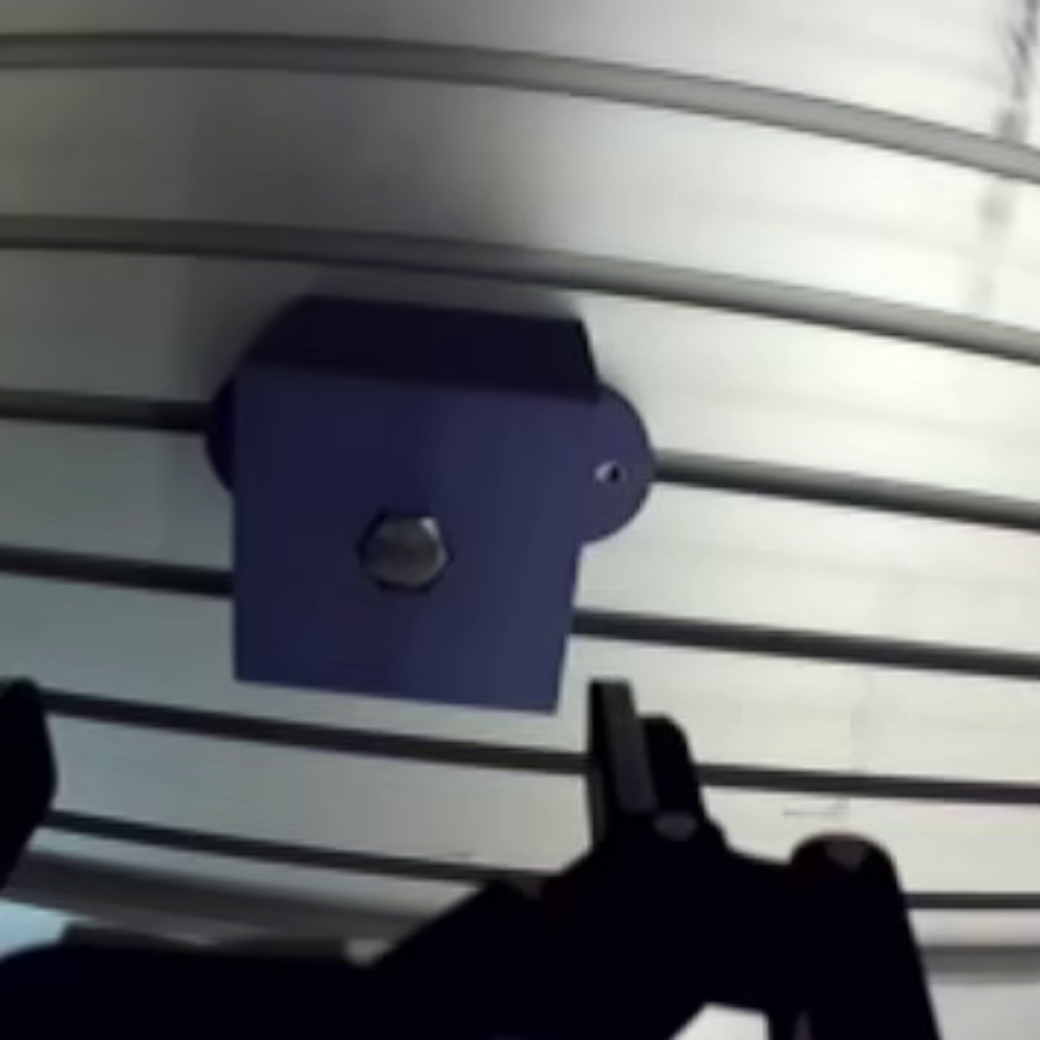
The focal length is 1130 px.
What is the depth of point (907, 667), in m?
0.33
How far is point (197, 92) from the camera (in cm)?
25.5
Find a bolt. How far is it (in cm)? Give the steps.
Location: (404, 547)
Endpoints: (360, 552), (448, 552)
Size in pixels = 448 - 360 = 88 px
True size ≈ 1.8 cm
Depth = focal length * true size / size in pixels = 1130 * 1.8 / 88 = 23.1 cm
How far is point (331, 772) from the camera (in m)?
0.35
